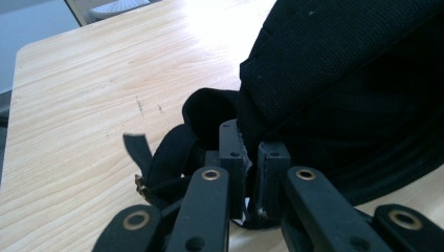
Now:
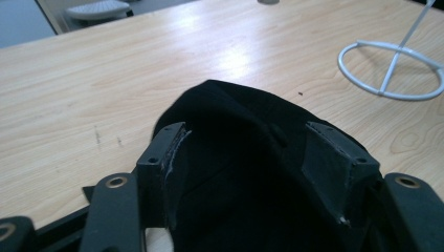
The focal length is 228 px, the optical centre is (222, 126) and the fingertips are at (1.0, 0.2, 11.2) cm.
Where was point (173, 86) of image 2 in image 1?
[206, 58]
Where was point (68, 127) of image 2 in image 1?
[113, 99]
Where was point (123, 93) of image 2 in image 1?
[158, 68]
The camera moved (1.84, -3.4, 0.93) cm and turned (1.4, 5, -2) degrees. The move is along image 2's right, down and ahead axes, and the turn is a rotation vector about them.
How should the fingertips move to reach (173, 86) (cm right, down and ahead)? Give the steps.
In image 1: (206, 58)
Lens distortion: small
Corrected for the turn = (206, 58) rotated by (-1.4, -5, 2) degrees = (188, 63)
Disparity in y = 63 - 86 = -23 px
Pixels from centre = 63 - 126 = -63 px
Depth = (focal length × move down - pixels from centre × move ahead) / disparity = (228 × (-3.4) - (-63) × 0.93) / (-23) = (-775.2 - (-58.59)) / (-23) = -716.61 / (-23) = 31.2 cm
Right of the camera = (x - centre x) × depth / focal length = (173 - 222) × 31.2 / 228 = -6.7 cm
Down from the camera = (y - centre y) × depth / focal length = (86 - 126) × 31.2 / 228 = -5.5 cm
Offset = (right, down, depth) - fingertips = (-6.7, -5.5, 31.2) - (1.0, 0.2, 11.2) = (-7.7, -5.7, 20.0) cm
Would closing now pinch that exact spot? no
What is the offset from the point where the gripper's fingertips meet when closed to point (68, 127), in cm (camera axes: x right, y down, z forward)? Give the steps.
In image 1: (113, 99)
Lens distortion: small
Corrected for the turn = (113, 99) rotated by (-1.4, -5, 2) degrees = (89, 99)
Disparity in y = 99 - 127 = -28 px
Pixels from centre = 99 - 126 = -27 px
Depth = (focal length × move down - pixels from centre × move ahead) / disparity = (228 × (-3.4) - (-27) × 0.93) / (-28) = (-775.2 - (-25.11)) / (-28) = -750.09 / (-28) = 26.8 cm
Right of the camera = (x - centre x) × depth / focal length = (68 - 222) × 26.8 / 228 = -18.1 cm
Down from the camera = (y - centre y) × depth / focal length = (127 - 126) × 26.8 / 228 = 0.1 cm
Offset = (right, down, depth) - fingertips = (-18.1, 0.1, 26.8) - (1.0, 0.2, 11.2) = (-19.1, -0.1, 15.6) cm
Would closing now pinch that exact spot? no
